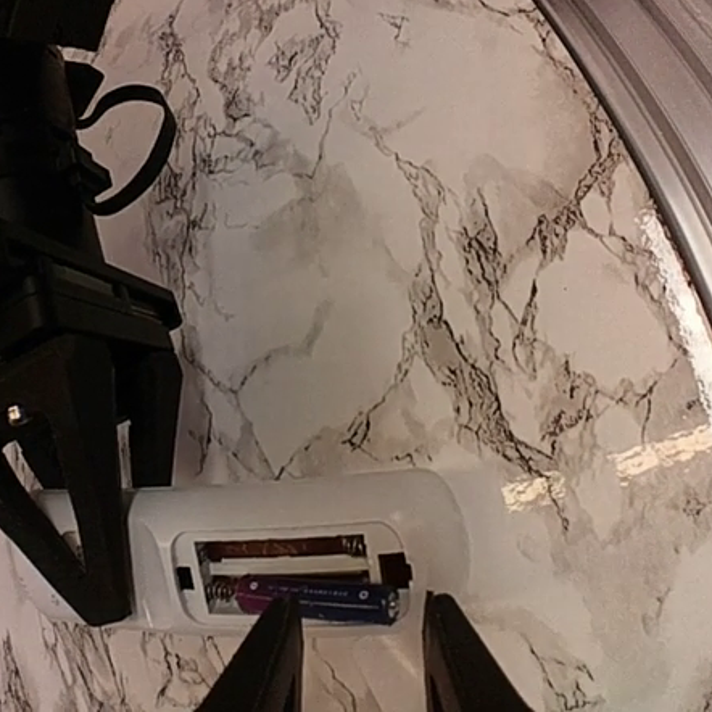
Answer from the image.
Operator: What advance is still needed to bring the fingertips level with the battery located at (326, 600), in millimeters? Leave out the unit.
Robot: 24
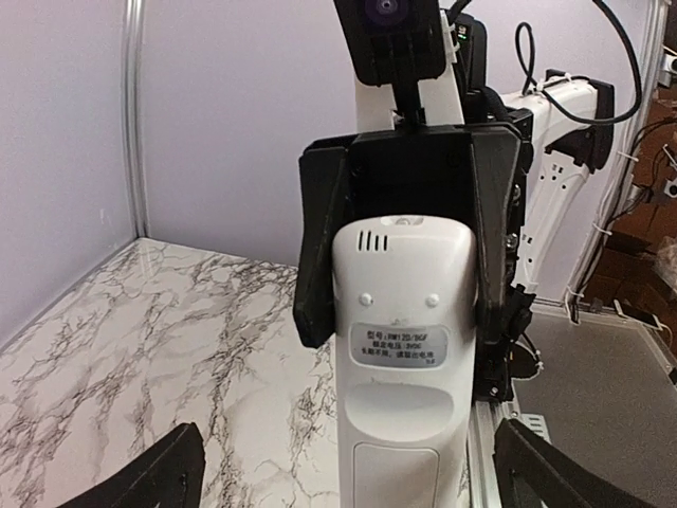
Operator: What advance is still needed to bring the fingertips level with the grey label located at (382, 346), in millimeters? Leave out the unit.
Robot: 18
